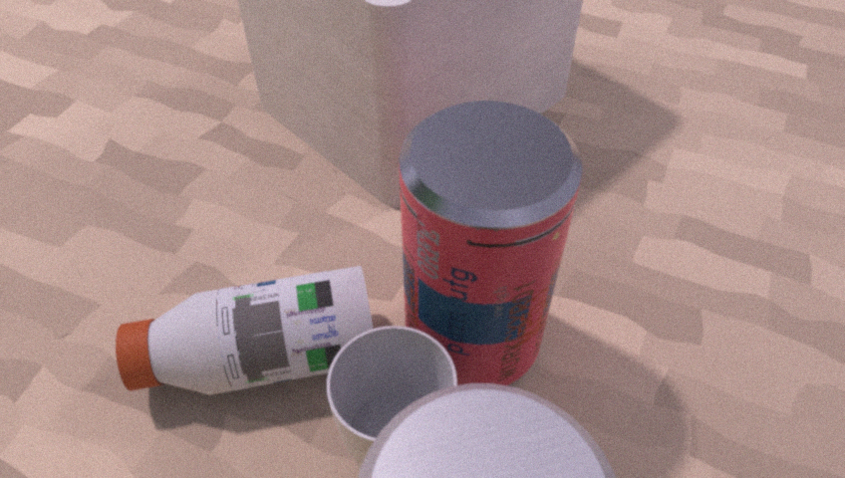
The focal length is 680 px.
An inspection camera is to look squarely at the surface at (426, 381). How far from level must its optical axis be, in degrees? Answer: Approximately 6°
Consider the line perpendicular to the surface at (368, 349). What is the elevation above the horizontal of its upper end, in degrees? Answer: Approximately 2°
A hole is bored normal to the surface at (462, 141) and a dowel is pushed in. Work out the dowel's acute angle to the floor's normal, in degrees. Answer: Approximately 0°
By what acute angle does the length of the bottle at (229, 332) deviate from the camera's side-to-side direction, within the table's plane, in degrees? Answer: Approximately 12°
